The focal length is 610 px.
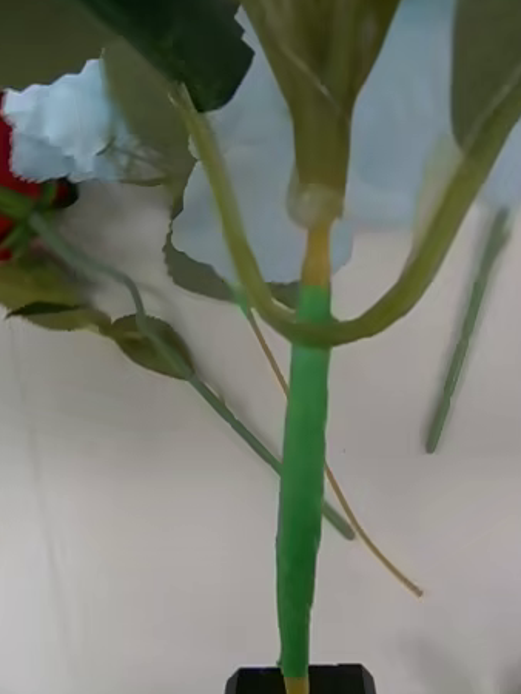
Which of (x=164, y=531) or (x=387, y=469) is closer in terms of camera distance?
(x=387, y=469)

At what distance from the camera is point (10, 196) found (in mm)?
305

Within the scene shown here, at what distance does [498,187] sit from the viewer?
28.6 centimetres

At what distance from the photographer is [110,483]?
1.266ft

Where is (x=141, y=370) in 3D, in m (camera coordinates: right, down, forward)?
(-0.071, 0.015, 0.365)

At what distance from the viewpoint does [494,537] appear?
1.030 feet

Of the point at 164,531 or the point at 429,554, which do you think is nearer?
the point at 429,554

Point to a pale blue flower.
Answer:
(301, 489)

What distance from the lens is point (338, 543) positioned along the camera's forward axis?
34.3 cm

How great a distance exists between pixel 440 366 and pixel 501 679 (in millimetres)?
185

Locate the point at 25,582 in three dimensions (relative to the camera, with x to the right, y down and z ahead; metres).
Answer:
(-0.166, 0.166, 0.423)

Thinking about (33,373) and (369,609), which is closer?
(369,609)

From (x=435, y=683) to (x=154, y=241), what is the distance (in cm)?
30.4

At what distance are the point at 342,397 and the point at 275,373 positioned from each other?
0.131 feet

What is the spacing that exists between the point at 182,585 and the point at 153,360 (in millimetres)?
148

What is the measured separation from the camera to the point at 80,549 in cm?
40.3

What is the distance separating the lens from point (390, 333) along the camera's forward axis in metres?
0.315

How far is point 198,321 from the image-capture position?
0.348 metres
